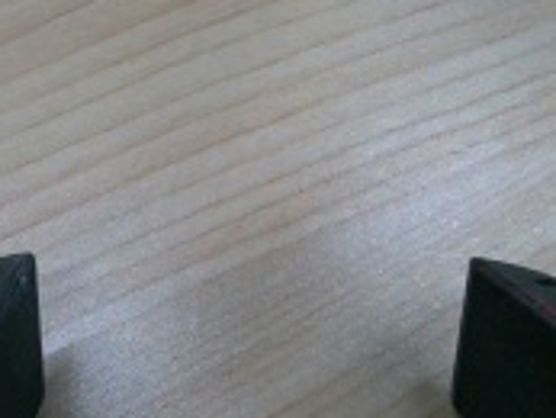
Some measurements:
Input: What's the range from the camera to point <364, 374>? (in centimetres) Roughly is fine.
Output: Its depth is about 11 centimetres.
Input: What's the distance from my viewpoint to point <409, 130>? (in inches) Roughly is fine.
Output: 6 inches.
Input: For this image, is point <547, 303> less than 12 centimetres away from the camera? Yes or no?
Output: yes
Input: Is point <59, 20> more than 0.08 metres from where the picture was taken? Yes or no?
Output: yes
